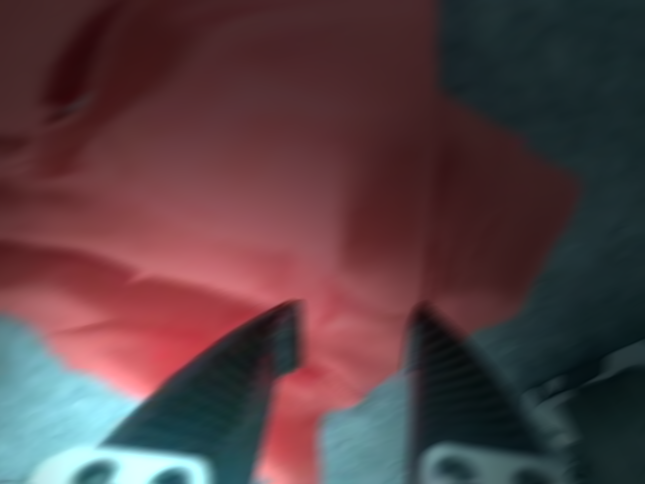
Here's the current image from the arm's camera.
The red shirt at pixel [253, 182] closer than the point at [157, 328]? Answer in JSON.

{"answer": true}

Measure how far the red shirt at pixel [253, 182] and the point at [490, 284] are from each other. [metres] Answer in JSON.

{"answer_m": 0.085}

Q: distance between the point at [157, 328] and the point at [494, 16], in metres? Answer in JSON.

{"answer_m": 0.146}

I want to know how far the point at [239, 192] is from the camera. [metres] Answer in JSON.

{"answer_m": 0.144}

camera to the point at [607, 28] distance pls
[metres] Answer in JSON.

{"answer_m": 0.125}

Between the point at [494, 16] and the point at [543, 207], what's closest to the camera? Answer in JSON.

{"answer": "point at [494, 16]"}

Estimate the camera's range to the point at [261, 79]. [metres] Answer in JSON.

{"answer_m": 0.129}

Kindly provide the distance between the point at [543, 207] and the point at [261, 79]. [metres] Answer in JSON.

{"answer_m": 0.096}

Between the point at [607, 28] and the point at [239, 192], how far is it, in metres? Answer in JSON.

{"answer_m": 0.114}

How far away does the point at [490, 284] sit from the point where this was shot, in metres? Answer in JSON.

{"answer_m": 0.153}

